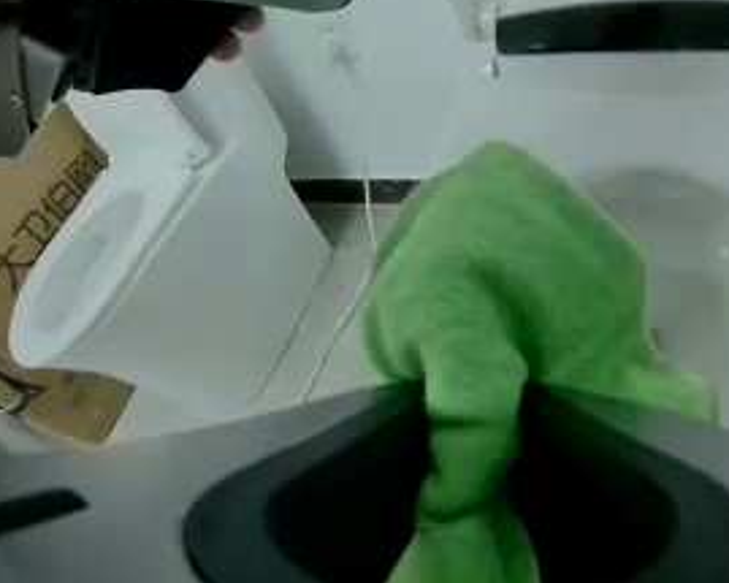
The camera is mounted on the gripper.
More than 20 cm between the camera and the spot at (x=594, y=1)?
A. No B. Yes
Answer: B
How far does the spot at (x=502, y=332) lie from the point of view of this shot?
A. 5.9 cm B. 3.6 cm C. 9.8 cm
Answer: C
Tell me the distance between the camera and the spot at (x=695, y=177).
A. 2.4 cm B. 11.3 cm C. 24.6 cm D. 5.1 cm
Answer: C
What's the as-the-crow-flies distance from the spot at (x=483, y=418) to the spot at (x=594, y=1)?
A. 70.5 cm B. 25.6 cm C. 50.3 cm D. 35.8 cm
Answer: D
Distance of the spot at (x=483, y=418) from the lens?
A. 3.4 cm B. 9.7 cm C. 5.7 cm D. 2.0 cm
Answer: B
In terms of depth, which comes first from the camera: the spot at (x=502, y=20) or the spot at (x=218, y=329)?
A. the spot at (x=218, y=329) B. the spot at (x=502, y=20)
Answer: B
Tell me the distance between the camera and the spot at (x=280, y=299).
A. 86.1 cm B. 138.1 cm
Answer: A
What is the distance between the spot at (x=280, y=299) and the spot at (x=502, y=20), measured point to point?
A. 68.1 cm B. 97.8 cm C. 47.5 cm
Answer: A
